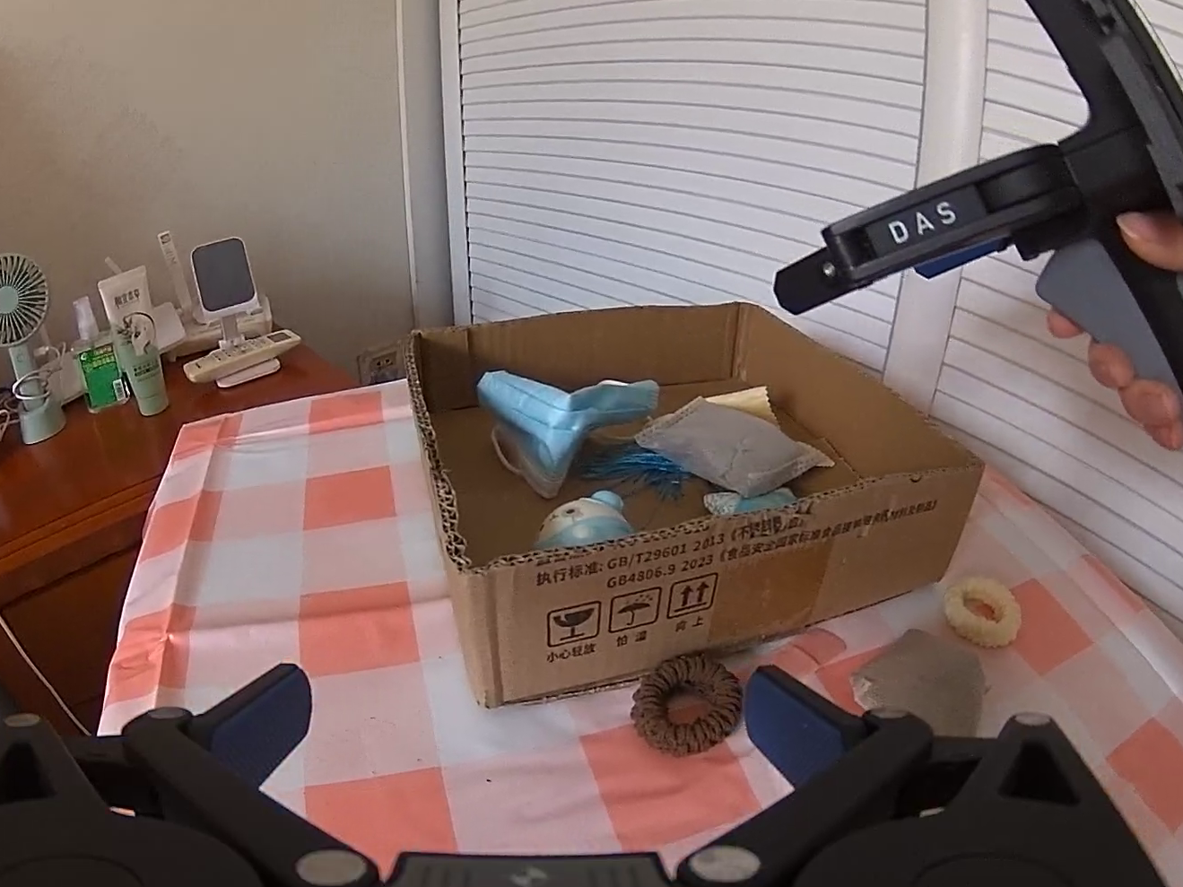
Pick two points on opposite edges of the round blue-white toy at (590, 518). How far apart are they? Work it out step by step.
Real size: about 3.4 cm
Edge pixels: (541, 528), (623, 512)
Size in pixels = sqrt((623 - 541)^2 + (528 - 512)^2) = 84 px
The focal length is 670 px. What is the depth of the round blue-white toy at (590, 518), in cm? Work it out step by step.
Distance from the camera = focal length * real size / size in pixels = 670 * 3.4 / 84 = 27.1 cm
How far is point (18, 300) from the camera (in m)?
0.530
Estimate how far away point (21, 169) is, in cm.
57.8
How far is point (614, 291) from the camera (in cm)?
79.2
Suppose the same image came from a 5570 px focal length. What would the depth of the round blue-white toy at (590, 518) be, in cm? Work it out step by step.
Distance from the camera = focal length * real size / size in pixels = 5570 * 3.4 / 84 = 225.5 cm
